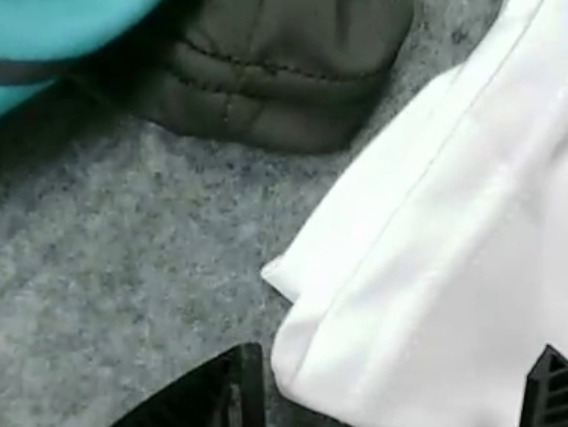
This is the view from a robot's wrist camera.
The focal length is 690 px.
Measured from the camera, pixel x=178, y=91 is 136 mm away.
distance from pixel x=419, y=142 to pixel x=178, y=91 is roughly 49 mm
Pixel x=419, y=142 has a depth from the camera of 140 mm.
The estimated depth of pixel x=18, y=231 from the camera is 145 mm.
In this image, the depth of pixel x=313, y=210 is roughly 156 mm.
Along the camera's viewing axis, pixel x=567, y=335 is 153 mm out.
